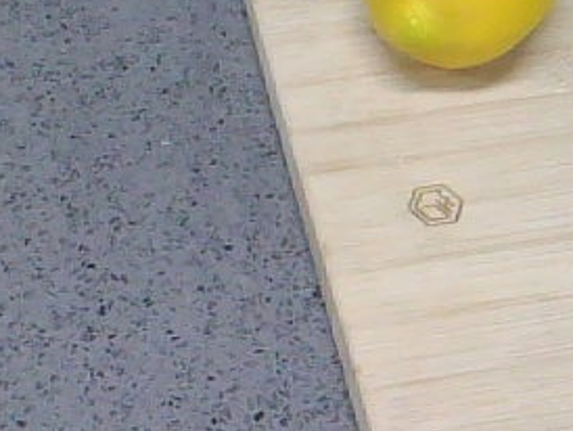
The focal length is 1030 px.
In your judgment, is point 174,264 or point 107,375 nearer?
point 107,375

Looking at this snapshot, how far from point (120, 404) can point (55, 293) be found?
0.05 meters

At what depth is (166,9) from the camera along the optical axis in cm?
40.7

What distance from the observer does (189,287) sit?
0.33 m

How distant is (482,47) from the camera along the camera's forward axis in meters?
0.34

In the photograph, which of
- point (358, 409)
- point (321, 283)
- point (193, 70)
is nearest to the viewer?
point (358, 409)

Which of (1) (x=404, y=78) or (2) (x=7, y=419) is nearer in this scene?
(2) (x=7, y=419)

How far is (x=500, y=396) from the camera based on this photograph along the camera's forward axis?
0.29 m

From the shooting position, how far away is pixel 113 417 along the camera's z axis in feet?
0.98

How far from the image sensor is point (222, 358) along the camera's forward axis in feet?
1.03

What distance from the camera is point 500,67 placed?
36.7 cm

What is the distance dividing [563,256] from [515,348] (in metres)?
0.04

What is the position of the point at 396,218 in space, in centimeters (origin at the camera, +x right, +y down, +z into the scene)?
(3.4, 0.1, 32.5)

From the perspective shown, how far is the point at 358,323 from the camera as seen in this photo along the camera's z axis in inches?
11.86

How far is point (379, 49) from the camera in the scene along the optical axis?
370mm

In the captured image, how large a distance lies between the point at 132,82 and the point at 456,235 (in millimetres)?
137

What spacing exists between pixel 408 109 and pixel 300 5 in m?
0.06

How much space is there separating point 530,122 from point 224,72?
0.11 meters

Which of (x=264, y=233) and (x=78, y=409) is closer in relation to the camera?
(x=78, y=409)

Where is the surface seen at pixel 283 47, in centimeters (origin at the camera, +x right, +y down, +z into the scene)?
(-0.1, -6.0, 37.0)

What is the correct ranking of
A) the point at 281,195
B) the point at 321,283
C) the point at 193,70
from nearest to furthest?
1. the point at 321,283
2. the point at 281,195
3. the point at 193,70

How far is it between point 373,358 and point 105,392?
0.08 m

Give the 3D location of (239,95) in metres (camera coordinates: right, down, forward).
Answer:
(-0.017, -0.044, 0.380)
